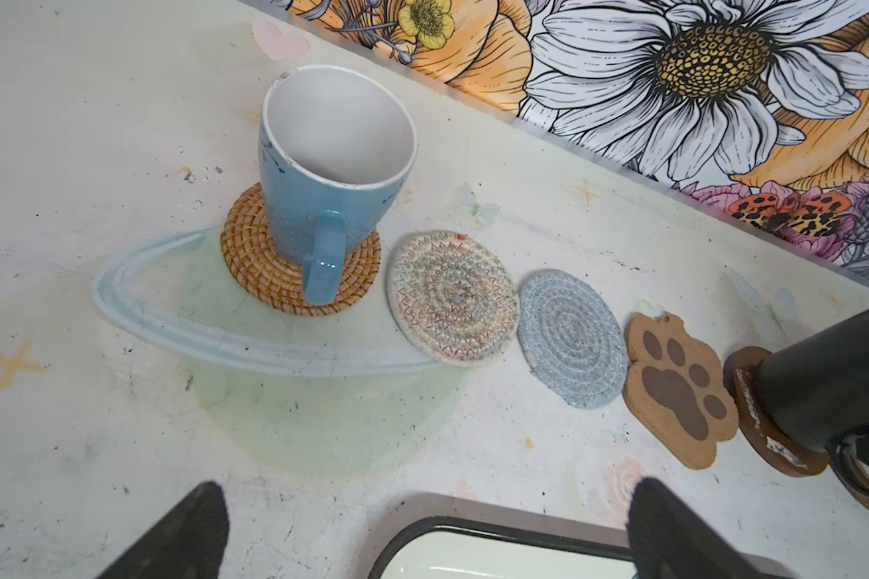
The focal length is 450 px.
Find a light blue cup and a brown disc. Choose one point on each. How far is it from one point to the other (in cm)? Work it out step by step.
Light blue cup: pixel (339, 134), depth ≈ 28.2 cm
Brown disc: pixel (264, 273), depth ≈ 28.9 cm
Offset across the image ≈ 9.6 cm
Depth offset = 28.9 − 28.2 = 0.7 cm
Distance = √(offset across the image² + depth offset²) = √(9.6² + 0.7²) = 9.6 cm
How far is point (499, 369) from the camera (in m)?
0.328
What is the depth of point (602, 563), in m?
0.273
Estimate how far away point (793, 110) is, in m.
0.483
